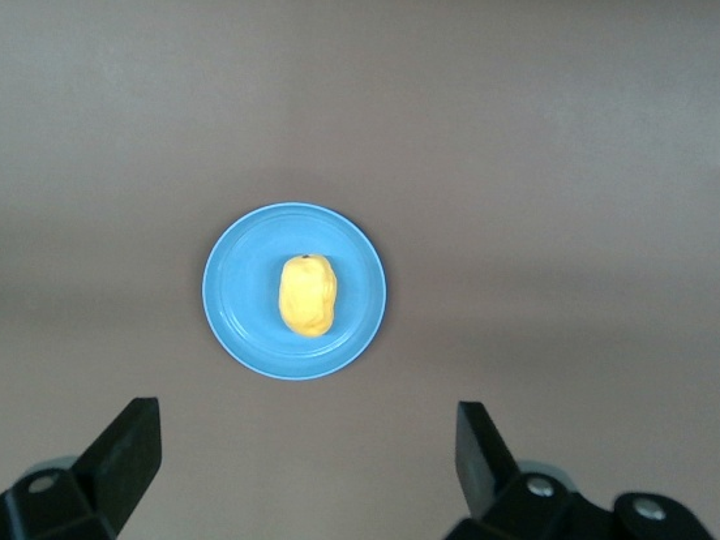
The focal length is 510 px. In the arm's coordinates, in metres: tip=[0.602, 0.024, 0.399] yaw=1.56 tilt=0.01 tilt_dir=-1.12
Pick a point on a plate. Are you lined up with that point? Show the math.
Plate: at (240, 288)
Where the gripper would land: (337, 240)
Offset right in the image ~ -0.107 m
Offset up in the image ~ -0.053 m
Image right, in the arm's axes = (cos(yaw), sin(yaw)) = (cos(1.56), sin(1.56)) = (0.011, 1.000)
Image up, in the arm's axes = (-sin(yaw), cos(yaw)) = (-1.000, 0.011)
Move = offset right * image right + offset up * image up = -0.107 * (0.011, 1.000) + (-0.053) * (-1.000, 0.011) = (0.052, -0.108) m
New position = tip + move = (0.602, 0.024) + (0.052, -0.108) = (0.654, -0.084) m
Distance to move = sqrt(0.052**2 + (-0.108)**2) = 0.120 m
Lined up (within 0.02 m)? 0.120 >= 0.02, so no
